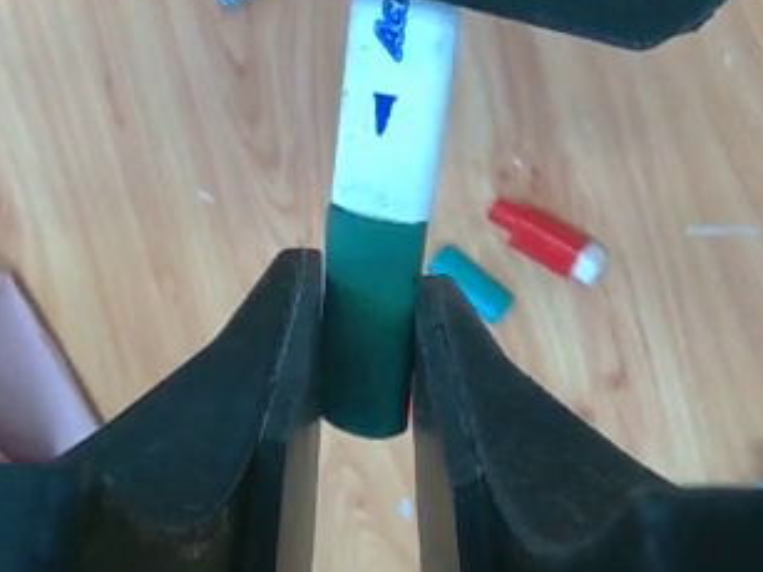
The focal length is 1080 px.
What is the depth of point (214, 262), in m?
0.437
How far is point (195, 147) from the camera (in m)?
0.426
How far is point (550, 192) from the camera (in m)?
0.356
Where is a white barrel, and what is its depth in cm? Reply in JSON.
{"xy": [396, 108], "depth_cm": 12.4}
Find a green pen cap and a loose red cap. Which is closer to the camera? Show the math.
Green pen cap: pixel (369, 332), depth ≈ 13.0 cm
Loose red cap: pixel (545, 242), depth ≈ 34.9 cm
Comparison: 13.0 < 34.9
Answer: green pen cap
